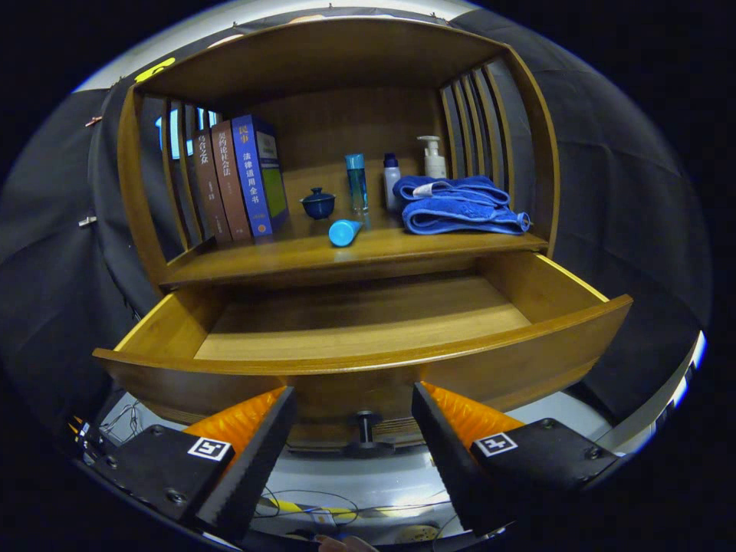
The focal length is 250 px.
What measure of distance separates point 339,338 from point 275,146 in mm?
487

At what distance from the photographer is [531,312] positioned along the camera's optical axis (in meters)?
0.30

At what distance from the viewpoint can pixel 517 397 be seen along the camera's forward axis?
152 millimetres

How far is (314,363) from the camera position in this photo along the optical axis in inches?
5.04

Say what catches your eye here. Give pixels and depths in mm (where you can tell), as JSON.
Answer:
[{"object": "pump bottle", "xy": [433, 157], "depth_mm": 458}, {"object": "small dark teapot", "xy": [317, 203], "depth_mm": 455}, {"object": "cyan tube", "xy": [345, 231], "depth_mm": 295}, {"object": "drawer knob", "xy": [366, 425]}, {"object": "folded blue towel", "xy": [461, 205], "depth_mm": 301}]

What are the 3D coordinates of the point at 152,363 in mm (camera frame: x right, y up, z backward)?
(-156, -71, -121)

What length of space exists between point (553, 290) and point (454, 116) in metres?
0.50

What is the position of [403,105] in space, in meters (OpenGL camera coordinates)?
(0.094, 0.473, -0.466)

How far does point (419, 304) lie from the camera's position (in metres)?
0.37

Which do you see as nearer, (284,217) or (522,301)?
(522,301)

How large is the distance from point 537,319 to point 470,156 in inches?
14.91

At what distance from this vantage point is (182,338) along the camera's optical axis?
258mm

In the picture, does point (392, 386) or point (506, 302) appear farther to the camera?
point (506, 302)

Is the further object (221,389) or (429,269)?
(429,269)

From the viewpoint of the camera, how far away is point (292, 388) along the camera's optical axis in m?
0.12

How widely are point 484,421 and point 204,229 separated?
491 mm

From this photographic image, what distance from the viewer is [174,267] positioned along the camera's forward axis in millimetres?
283

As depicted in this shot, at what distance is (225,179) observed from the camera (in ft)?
1.18
